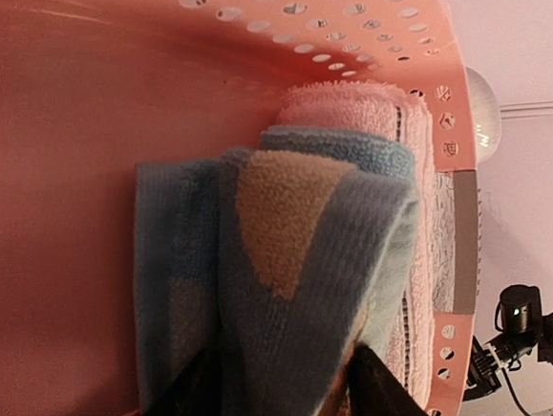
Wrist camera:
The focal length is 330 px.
The depth of the surface at 372,37 is 0.118 metres.
The depth of the surface at 53,208 is 0.071 metres.
The depth of the surface at 476,408 is 0.690 metres.
The depth of the surface at 329,351 is 0.071 metres.
The depth of the surface at 409,208 is 0.074 metres.
The depth of the surface at 199,361 is 0.083 metres.
The z-distance from the camera to the surface at 31,241 is 0.066 metres.
